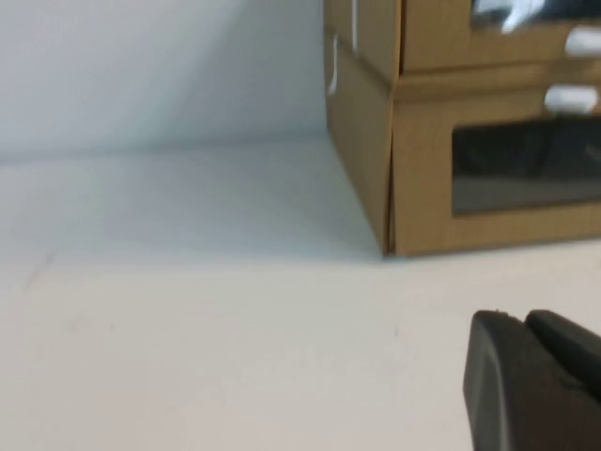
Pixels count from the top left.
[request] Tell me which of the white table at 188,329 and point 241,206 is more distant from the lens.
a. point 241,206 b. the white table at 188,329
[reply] a.
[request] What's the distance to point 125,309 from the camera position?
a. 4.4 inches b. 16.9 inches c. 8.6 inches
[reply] b.
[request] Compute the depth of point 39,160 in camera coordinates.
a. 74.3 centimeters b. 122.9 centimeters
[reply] a.
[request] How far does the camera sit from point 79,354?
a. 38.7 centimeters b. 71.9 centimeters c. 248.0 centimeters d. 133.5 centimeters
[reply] a.
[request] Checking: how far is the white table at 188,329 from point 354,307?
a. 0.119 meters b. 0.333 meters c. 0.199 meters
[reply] a.
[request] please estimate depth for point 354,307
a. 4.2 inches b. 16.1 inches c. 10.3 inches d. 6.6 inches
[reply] b.
